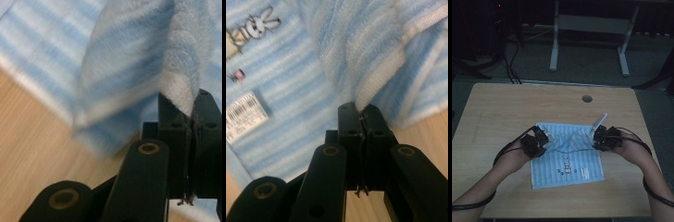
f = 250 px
* **far object point column 69, row 83 vs point column 218, row 41:** Point column 69, row 83
* **far object point column 139, row 147 vs point column 41, row 168:** Point column 41, row 168
* **point column 47, row 175 range from camera:** 18.5 centimetres
